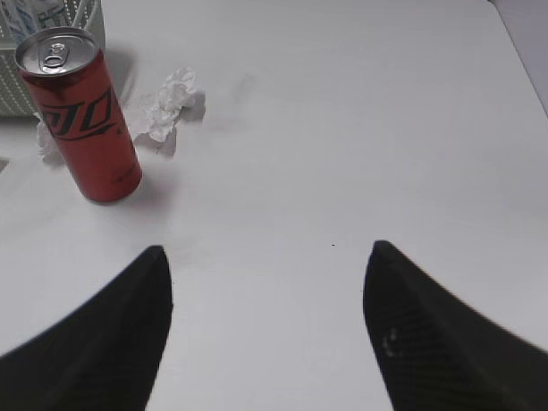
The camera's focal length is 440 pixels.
Q1. Is the spot at [122, 116] further back in the scene than the spot at [75, 400]?
A1. yes

Q2. the spot at [333, 29] vs the spot at [339, 387], which is further away
Answer in a sentence.
A2. The spot at [333, 29], it's more distant.

Q3. whats closer to the camera the spot at [375, 32] or the spot at [537, 272]
Answer in a sentence.
A3. The spot at [537, 272] is in front.

Q4. At what distance from the camera does the spot at [309, 349] appear? Tell me briefly.
A4. Roughly 309 millimetres.

